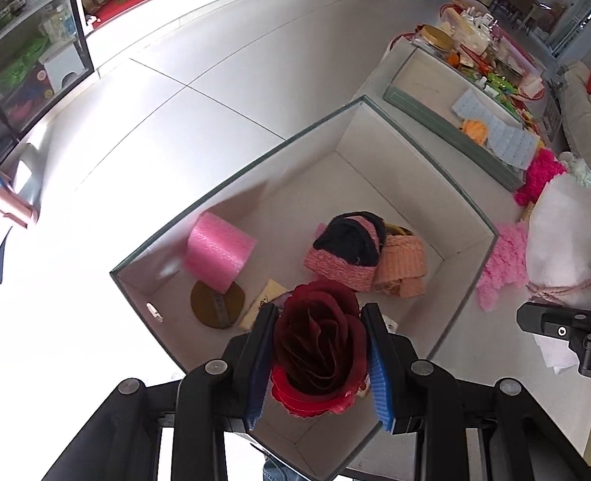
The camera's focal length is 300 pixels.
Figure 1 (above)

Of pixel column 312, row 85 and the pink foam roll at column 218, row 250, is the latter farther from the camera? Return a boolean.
false
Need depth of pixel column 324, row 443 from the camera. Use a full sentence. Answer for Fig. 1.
Looking through the camera, pixel column 324, row 443 is about 19.6 centimetres away.
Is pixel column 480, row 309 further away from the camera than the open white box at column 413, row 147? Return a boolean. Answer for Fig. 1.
true
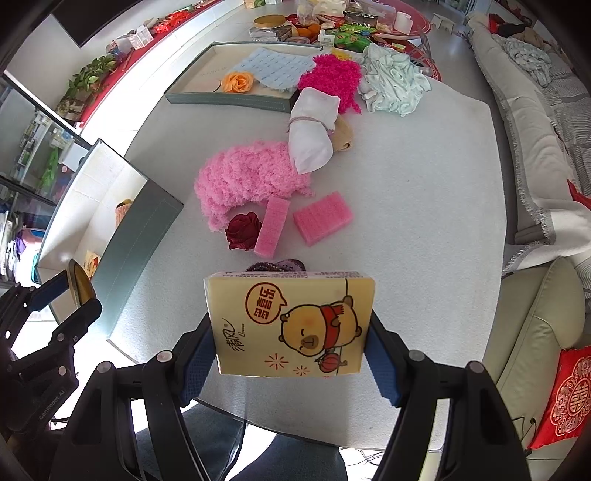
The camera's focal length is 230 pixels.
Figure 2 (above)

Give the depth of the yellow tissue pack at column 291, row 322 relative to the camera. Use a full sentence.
In camera coordinates, the yellow tissue pack at column 291, row 322 has a depth of 9.5 centimetres.
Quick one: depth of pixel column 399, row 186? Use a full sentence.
Seen from the camera, pixel column 399, row 186 lies at a depth of 29.9 centimetres.
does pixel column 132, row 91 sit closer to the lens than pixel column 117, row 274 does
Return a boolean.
false
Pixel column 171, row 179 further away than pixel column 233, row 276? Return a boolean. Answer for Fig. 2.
true
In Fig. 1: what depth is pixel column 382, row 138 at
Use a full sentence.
The camera is separated from pixel column 382, row 138 by 28.7 centimetres.
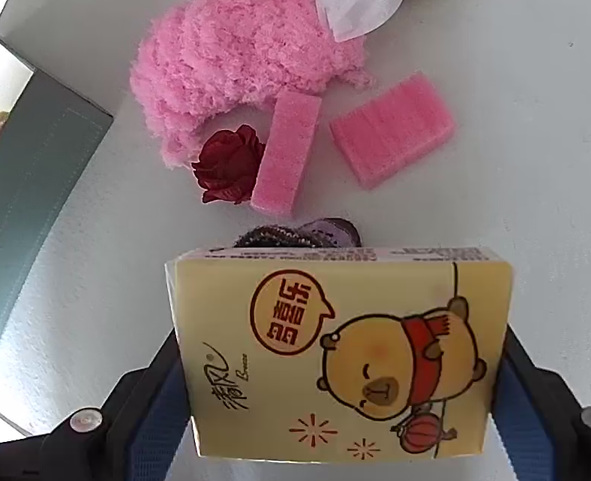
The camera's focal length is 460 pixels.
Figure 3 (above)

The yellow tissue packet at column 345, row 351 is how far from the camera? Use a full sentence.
Looking through the camera, the yellow tissue packet at column 345, row 351 is about 9.4 centimetres away.
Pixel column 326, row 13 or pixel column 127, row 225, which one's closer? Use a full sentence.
Pixel column 127, row 225 and pixel column 326, row 13 differ in depth, and the closer of them is pixel column 326, row 13.
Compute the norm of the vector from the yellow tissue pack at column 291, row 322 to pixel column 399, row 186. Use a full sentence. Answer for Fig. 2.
Between the yellow tissue pack at column 291, row 322 and pixel column 399, row 186, the distance is 29.0 centimetres.
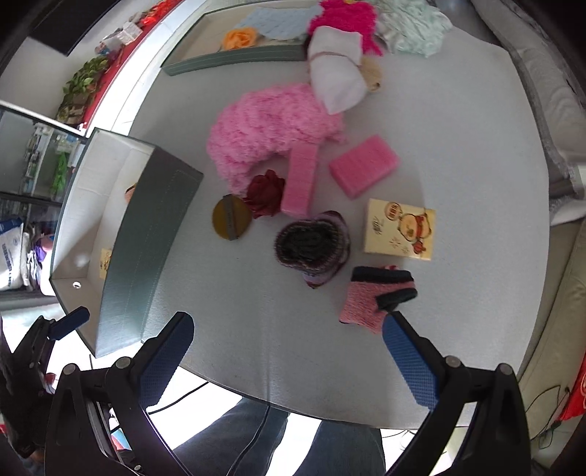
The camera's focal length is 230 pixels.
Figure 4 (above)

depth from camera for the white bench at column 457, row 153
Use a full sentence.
The camera is separated from the white bench at column 457, row 153 by 20.8 centimetres.
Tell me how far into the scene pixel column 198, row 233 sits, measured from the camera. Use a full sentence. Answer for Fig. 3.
Pixel column 198, row 233 is at a depth of 30.4 centimetres.
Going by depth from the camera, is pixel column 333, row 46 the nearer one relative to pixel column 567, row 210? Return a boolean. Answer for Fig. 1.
false
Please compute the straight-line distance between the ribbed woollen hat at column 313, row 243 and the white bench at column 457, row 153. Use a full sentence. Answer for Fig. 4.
In the real scene, the ribbed woollen hat at column 313, row 243 and the white bench at column 457, row 153 are separated by 23.3 centimetres, point to point.
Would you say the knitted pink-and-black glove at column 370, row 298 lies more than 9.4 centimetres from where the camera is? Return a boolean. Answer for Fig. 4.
true
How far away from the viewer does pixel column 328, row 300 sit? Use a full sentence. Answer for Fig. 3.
In camera coordinates, pixel column 328, row 300 has a depth of 9.2 centimetres.
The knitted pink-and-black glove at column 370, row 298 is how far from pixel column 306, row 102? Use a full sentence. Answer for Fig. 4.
Pixel column 306, row 102 and the knitted pink-and-black glove at column 370, row 298 are 20.2 centimetres apart.
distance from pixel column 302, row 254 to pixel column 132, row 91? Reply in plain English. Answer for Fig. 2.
Straight-line distance, pixel column 302, row 254 to pixel column 132, row 91: 72.7 centimetres.
